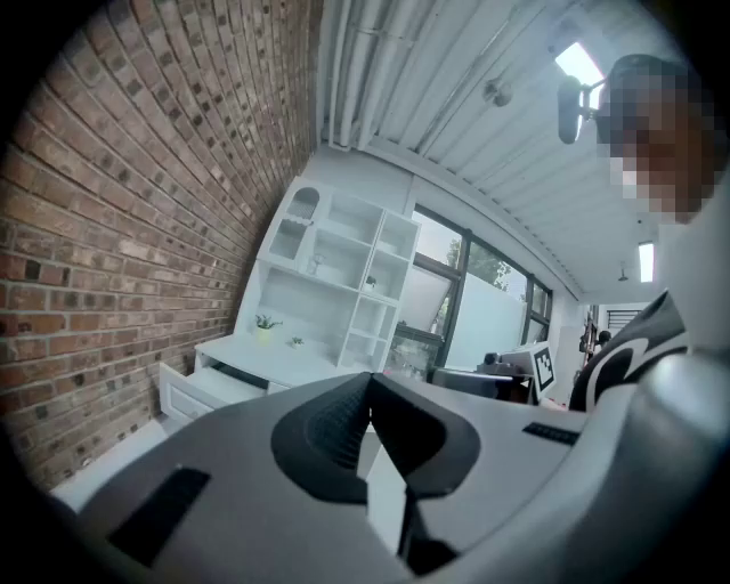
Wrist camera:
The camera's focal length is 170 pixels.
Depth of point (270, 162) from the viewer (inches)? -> 33.7 inches
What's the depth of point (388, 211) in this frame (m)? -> 1.183 metres
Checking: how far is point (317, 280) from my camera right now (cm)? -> 110.7 centimetres
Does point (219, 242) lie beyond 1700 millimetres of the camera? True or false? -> false
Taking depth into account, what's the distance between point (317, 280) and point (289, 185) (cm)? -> 90.0 centimetres
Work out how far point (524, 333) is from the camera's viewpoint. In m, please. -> 2.381 metres
